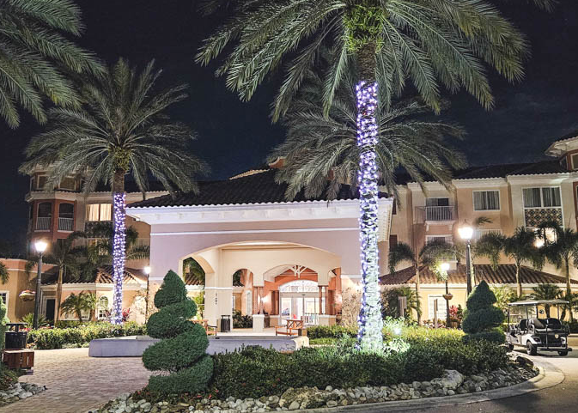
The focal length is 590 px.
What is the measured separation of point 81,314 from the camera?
39.9 m

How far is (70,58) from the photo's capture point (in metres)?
17.1

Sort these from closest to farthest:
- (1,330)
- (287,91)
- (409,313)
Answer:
(1,330)
(287,91)
(409,313)

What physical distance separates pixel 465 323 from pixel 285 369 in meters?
8.52

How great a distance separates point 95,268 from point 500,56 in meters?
34.7

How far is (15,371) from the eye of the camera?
13026 mm

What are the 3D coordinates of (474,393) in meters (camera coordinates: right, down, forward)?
(3.67, 3.71, 11.73)

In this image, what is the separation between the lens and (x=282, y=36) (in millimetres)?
15261

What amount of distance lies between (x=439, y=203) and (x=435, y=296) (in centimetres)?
898

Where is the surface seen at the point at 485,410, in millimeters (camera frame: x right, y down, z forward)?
(3330, 3465, 10040)

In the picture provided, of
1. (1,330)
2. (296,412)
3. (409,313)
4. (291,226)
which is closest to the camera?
(296,412)

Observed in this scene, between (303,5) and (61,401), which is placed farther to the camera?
(303,5)

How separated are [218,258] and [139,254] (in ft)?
39.6

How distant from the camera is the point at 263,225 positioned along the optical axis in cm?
2482

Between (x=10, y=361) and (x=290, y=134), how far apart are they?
12750mm

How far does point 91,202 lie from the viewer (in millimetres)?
50299

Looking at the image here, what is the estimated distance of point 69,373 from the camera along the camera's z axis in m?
15.8

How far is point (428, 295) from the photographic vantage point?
41.0m

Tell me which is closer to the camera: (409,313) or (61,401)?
(61,401)

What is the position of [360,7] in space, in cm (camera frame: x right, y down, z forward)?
(174, -488, 1435)

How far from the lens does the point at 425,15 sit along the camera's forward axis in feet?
51.8

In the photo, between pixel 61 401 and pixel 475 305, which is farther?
pixel 475 305

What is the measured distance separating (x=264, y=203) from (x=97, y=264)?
21458 mm
